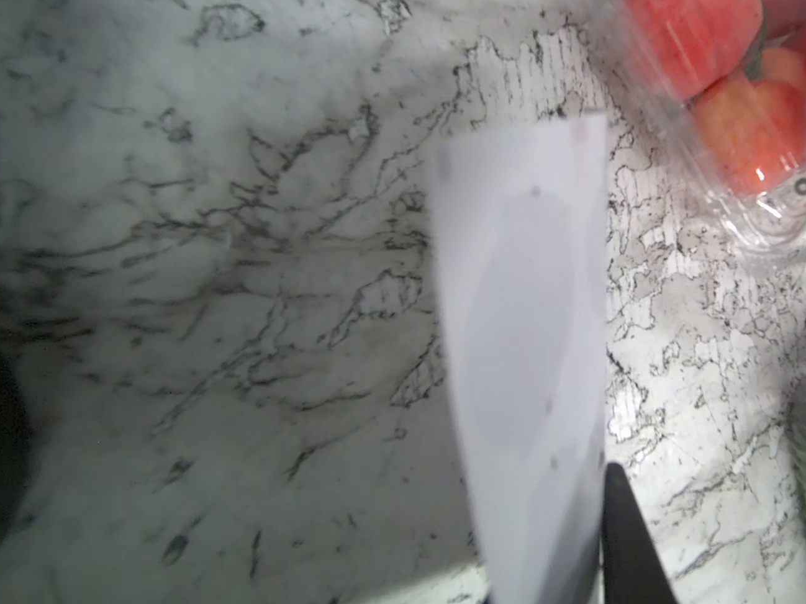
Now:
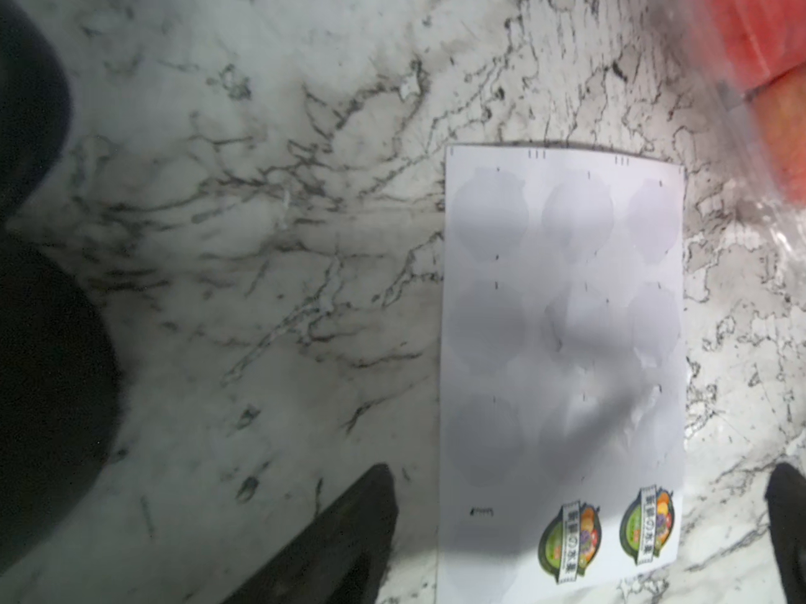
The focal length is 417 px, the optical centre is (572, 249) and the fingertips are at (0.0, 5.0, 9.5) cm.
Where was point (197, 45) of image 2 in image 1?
[135, 88]
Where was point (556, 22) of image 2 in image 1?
[503, 69]
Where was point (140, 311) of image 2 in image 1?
[57, 363]
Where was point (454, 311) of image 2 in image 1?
[404, 348]
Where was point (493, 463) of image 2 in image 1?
[440, 500]
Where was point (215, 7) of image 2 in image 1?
[156, 52]
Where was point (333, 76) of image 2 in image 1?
[280, 119]
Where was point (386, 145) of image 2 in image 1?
[334, 186]
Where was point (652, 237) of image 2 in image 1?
[599, 268]
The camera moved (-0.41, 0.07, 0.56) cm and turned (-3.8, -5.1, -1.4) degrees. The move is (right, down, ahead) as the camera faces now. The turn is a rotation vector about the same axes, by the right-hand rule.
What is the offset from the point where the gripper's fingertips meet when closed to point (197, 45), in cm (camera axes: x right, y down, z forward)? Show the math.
In image 1: (135, 88)
Lens distortion: small, but non-square pixels can throw off triangulation
Depth: about 9.5 cm
Right of the camera: about -8.6 cm
Down from the camera: about -4.4 cm
Offset = (right, down, depth) - fingertips = (-8.6, -4.4, 9.5) - (0.0, 5.0, 9.5) = (-8.6, -9.4, 0.0) cm
Between the fingers? no
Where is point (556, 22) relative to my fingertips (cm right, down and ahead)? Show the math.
In image 1: (503, 69)
Lens distortion: small, but non-square pixels can throw off triangulation
Depth: about 11.8 cm
Right of the camera: about -0.4 cm
Down from the camera: about -6.0 cm
Offset = (right, down, depth) - fingertips = (-0.4, -6.0, 11.8) - (0.0, 5.0, 9.5) = (-0.4, -11.0, 2.3) cm
Between the fingers? no
